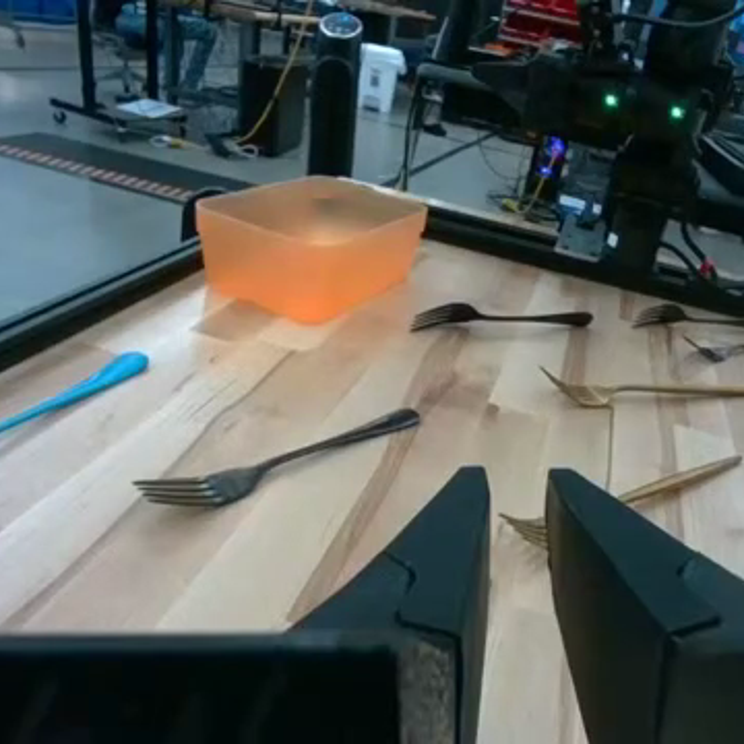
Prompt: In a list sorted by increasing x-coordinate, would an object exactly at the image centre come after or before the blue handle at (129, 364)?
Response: after

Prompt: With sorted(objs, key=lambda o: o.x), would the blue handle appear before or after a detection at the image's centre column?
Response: before

